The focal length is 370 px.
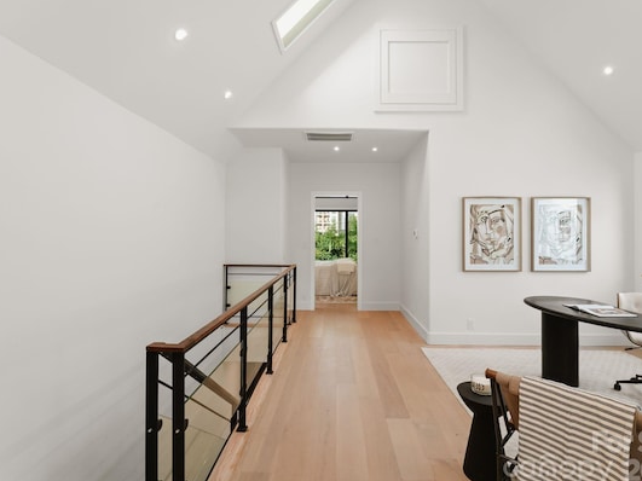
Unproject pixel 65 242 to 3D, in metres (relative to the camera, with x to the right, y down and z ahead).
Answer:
(-1.61, 0.01, 2.38)

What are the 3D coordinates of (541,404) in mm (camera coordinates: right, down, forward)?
(815, 605, 1368)

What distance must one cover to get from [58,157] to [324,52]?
344cm

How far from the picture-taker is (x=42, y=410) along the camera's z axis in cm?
219

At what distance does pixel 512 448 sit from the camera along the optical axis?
2470 mm

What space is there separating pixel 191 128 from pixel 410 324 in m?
4.09

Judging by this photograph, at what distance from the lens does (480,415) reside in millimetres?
2081

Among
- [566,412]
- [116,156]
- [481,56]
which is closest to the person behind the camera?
[566,412]

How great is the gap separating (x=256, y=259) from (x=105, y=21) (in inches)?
147

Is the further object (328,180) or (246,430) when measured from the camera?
(328,180)

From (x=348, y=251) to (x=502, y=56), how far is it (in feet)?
23.4

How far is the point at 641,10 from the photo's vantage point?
126 inches

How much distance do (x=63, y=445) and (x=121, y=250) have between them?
134 centimetres

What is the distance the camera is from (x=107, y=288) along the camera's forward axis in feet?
9.20

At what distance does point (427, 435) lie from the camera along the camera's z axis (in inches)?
102

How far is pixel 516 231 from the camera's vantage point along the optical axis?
4652mm

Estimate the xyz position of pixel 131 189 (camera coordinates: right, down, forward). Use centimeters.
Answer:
(-159, -43, 314)

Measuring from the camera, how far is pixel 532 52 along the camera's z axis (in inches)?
180

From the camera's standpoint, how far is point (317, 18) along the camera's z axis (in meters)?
4.24

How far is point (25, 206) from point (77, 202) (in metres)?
0.42

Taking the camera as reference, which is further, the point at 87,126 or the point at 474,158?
the point at 474,158

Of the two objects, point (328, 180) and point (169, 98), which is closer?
point (169, 98)

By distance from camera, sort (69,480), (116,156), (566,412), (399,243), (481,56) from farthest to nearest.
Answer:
(399,243)
(481,56)
(116,156)
(69,480)
(566,412)
